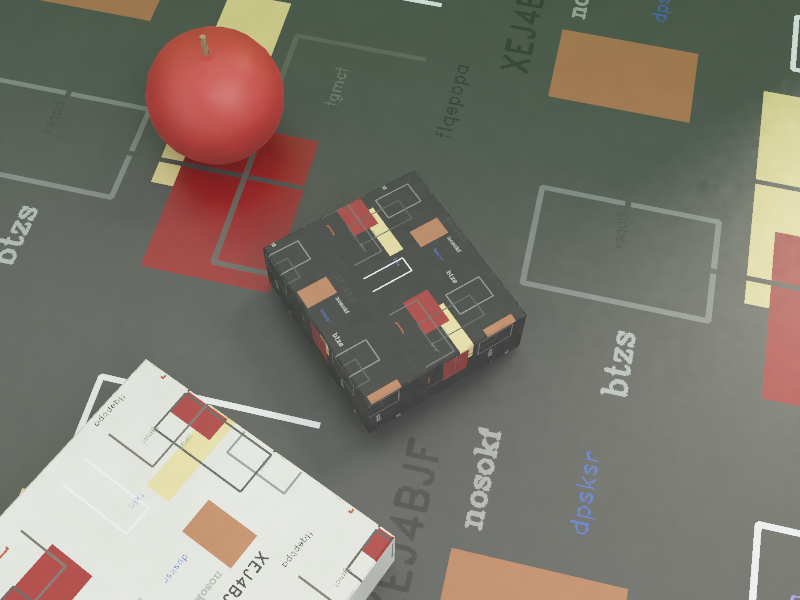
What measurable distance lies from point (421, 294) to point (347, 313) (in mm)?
31

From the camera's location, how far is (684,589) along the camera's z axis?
0.402 meters

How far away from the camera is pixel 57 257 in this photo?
1.537ft

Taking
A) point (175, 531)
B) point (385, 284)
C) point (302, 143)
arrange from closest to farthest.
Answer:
point (175, 531) → point (385, 284) → point (302, 143)

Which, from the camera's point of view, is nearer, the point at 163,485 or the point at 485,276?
the point at 163,485

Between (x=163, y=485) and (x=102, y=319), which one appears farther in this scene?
(x=102, y=319)

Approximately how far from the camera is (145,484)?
1.265 ft

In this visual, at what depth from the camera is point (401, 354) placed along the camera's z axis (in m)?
0.415

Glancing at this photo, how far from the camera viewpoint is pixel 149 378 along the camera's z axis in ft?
1.330

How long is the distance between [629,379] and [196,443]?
0.584 ft

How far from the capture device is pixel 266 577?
370mm

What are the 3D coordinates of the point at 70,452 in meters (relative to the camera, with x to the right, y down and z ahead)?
(-0.120, 0.056, 0.391)

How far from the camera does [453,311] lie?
424mm

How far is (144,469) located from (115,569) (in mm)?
37

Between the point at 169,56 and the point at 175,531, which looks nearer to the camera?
the point at 175,531

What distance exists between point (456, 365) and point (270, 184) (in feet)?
0.425

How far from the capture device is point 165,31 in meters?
0.531

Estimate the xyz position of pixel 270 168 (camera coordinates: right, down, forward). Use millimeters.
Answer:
(-60, -60, 492)

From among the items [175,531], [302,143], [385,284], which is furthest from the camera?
[302,143]

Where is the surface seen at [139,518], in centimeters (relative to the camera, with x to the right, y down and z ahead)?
(-9.2, 7.7, 38.0)

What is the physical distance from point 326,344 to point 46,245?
14.4 cm

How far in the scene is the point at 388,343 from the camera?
0.417 meters
